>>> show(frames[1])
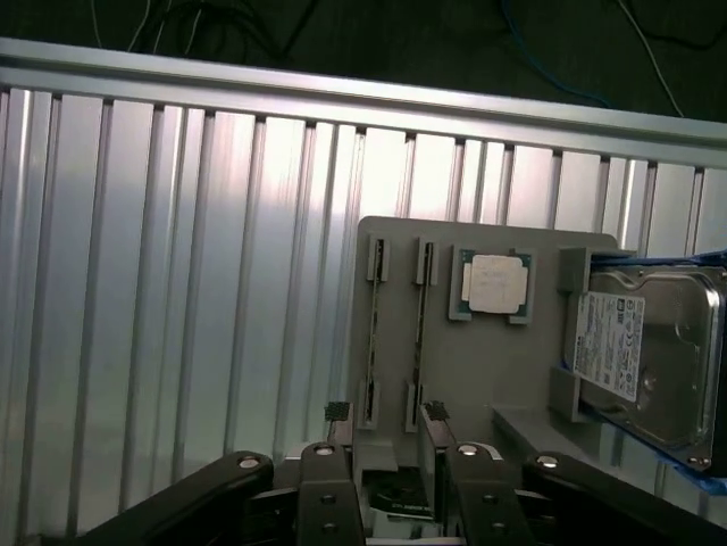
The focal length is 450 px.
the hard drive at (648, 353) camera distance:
24.9 centimetres
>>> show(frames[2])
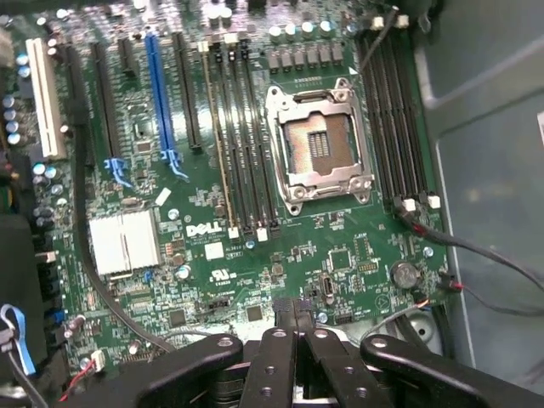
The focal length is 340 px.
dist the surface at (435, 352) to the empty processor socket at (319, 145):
20.6 centimetres
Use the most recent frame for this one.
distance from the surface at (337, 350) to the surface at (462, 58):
22.7 centimetres
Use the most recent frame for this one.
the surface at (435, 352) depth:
28.9 centimetres
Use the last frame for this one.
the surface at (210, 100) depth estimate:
26.2 centimetres
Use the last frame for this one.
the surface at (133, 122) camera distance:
25.9 centimetres
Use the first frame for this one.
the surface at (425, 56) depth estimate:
112.6 centimetres
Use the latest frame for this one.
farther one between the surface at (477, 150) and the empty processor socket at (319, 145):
the empty processor socket at (319, 145)
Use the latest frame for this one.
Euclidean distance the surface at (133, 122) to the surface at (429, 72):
24.0 centimetres
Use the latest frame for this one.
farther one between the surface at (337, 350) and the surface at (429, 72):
the surface at (429, 72)
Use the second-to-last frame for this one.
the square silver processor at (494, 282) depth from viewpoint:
33.5 centimetres
